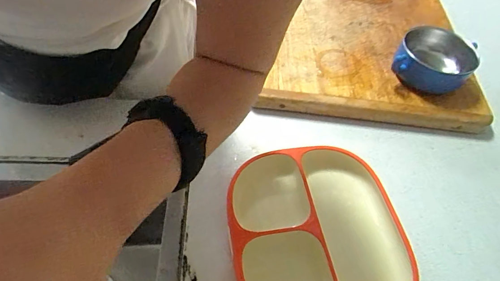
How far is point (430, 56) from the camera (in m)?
0.458
